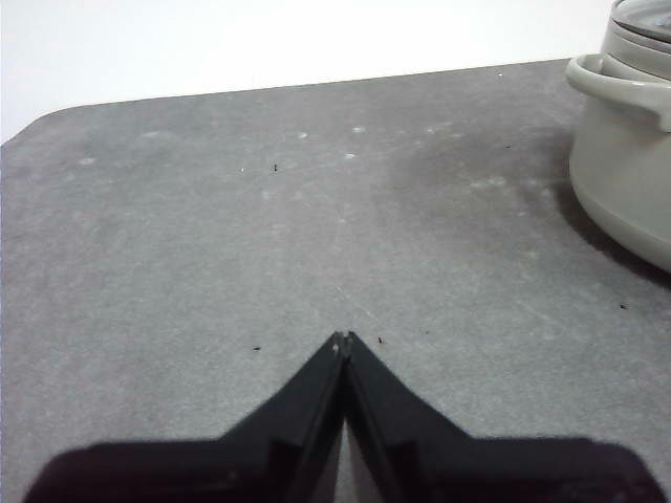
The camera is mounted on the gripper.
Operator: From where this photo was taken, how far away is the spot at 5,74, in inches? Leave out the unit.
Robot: 26.5
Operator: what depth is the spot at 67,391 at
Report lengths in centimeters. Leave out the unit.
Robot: 26.9
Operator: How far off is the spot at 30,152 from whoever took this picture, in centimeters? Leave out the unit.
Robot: 57.1
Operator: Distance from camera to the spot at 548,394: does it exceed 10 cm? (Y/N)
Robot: Y.
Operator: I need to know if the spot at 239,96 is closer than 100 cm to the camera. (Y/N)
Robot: Y.
